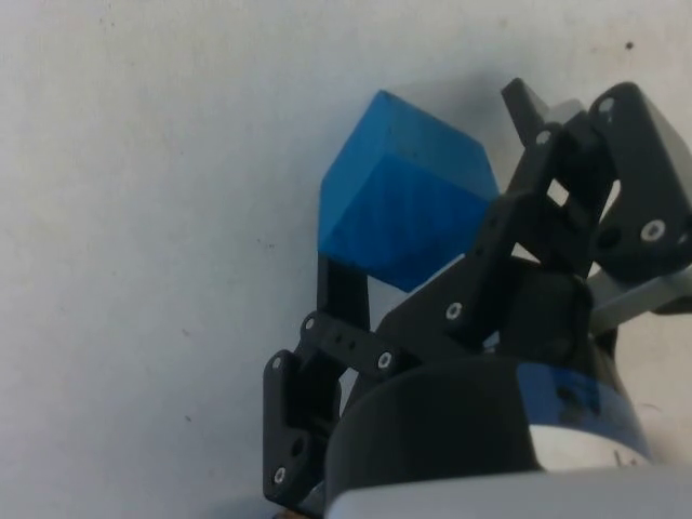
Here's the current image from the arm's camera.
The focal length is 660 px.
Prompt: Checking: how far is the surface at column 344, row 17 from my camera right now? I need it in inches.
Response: 9.3 inches

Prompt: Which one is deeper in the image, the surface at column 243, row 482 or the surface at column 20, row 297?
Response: the surface at column 243, row 482

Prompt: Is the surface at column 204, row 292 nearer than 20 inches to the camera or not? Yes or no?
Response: yes

